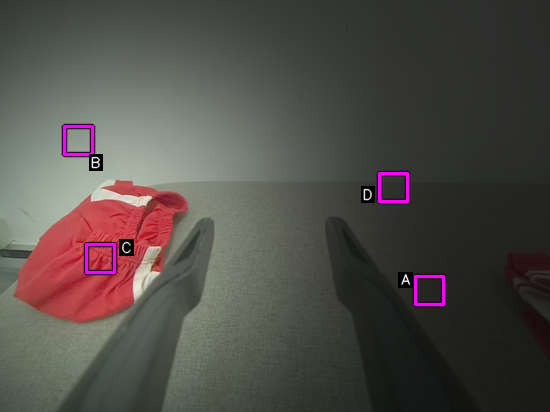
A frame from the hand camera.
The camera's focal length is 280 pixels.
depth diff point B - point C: 42.9 cm
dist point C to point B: 57.9 cm
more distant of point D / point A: point D
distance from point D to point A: 23.6 cm
